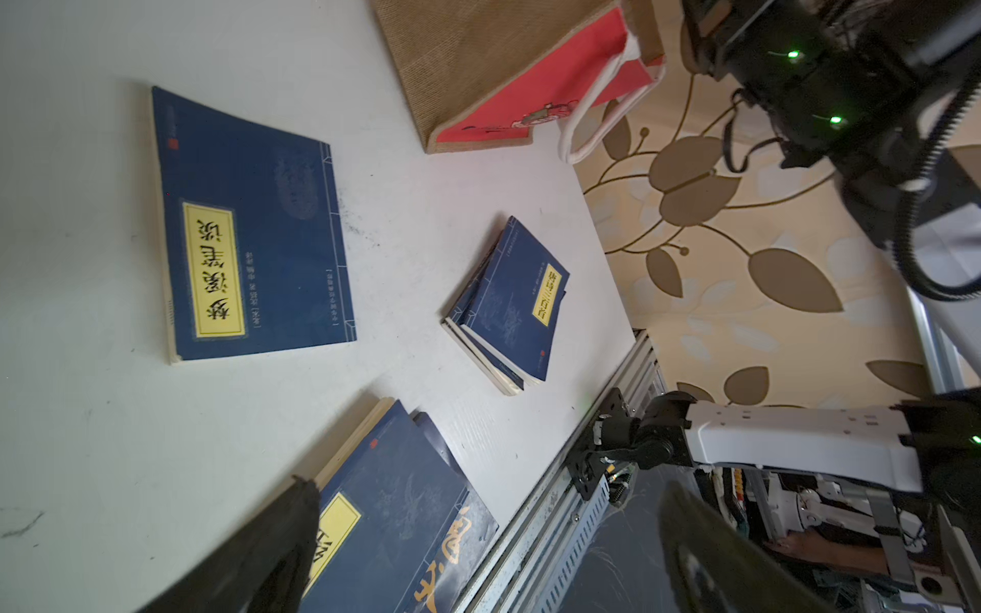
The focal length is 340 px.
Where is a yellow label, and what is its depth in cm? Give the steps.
Pixel: (209, 224)
Opposite edges: (207, 207), (221, 336)
Apparent size = sqrt((221 - 207)**2 + (336 - 207)**2) = 130 px
Real size ~ 9.1 cm
Depth = focal length * real size / apparent size = 340 * 9.1 / 130 = 23.8 cm
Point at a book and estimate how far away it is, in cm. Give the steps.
Pixel: (257, 288)
Opposite edges: (244, 120), (264, 351)
Apparent size = sqrt((264 - 244)**2 + (351 - 120)**2) = 232 px
Real size ~ 18.2 cm
Depth = focal length * real size / apparent size = 340 * 18.2 / 232 = 26.7 cm
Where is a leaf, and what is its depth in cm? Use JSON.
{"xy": [792, 282], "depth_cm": 59.1}
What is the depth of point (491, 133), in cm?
47.8
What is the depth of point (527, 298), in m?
0.462
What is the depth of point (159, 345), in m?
0.234
